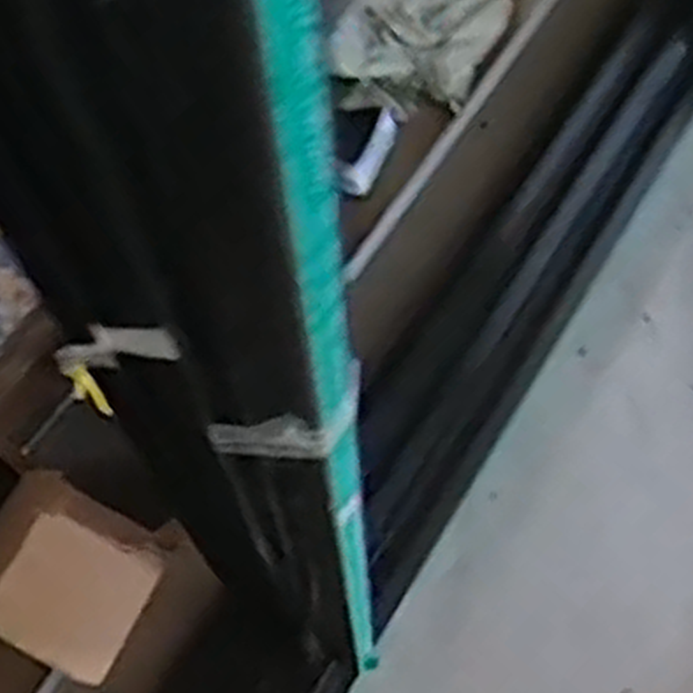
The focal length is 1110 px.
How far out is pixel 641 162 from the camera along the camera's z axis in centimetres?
168.7

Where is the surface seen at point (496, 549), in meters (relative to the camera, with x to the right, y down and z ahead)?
(0.189, 0.254, 1.467)

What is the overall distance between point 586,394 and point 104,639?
0.724 meters

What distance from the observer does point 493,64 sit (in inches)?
60.94

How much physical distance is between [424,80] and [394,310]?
31.1cm

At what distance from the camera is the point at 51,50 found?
1.345ft

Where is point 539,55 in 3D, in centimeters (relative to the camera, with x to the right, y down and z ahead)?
(28.6, -43.5, 164.3)

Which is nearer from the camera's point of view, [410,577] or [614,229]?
[410,577]

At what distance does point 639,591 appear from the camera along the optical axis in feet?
4.695

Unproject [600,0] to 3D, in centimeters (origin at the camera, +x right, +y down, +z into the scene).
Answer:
(38.0, -51.9, 165.0)

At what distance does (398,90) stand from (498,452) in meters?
0.497

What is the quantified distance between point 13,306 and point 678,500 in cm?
104.6

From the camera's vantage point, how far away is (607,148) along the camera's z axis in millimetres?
1674

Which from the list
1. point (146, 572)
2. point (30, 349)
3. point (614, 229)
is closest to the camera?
point (30, 349)

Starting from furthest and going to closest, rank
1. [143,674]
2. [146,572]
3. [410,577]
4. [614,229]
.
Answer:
[614,229] > [410,577] > [143,674] > [146,572]

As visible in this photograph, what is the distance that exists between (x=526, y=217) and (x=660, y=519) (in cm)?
47.0

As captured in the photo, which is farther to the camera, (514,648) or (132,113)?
(514,648)

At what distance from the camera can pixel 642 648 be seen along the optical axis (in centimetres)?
141.2

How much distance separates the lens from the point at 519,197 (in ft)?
5.417

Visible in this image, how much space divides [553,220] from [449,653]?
641 mm

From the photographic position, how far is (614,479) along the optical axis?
1.483m

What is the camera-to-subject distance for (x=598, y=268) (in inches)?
65.75

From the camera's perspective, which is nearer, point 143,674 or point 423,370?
point 143,674
